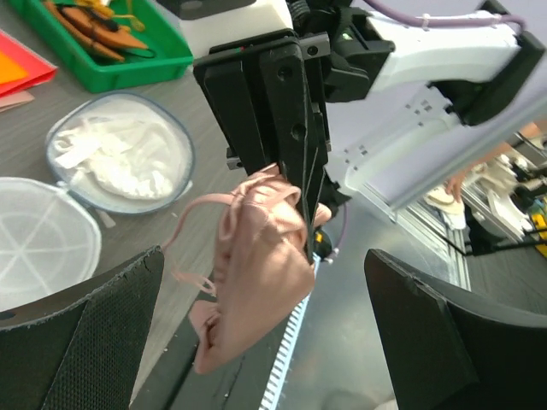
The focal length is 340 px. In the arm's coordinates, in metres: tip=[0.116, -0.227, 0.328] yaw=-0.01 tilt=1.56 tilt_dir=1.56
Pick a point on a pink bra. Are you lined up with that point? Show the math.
Pink bra: at (262, 272)
Where the gripper would land if lowered vertically: (259, 254)
Error right in the image ≈ 0.005 m
Error up in the image ≈ -0.005 m
Image right, in the arm's axes = (cos(yaw), sin(yaw)) = (cos(-0.01), sin(-0.01)) = (1.000, -0.010)
Image up, in the arm's axes = (-sin(yaw), cos(yaw)) = (0.010, 1.000)
Move = error right · image right + error up · image up = 0.005 · (1.000, -0.010) + (-0.005) · (0.010, 1.000) = (0.005, -0.005) m
Target = tip + move = (0.116, -0.227) + (0.005, -0.005) = (0.121, -0.232) m
Distance to move = √(0.005² + (-0.005)²) = 0.007 m
Lined up (within 0.02 m)? 0.007 < 0.02, so yes
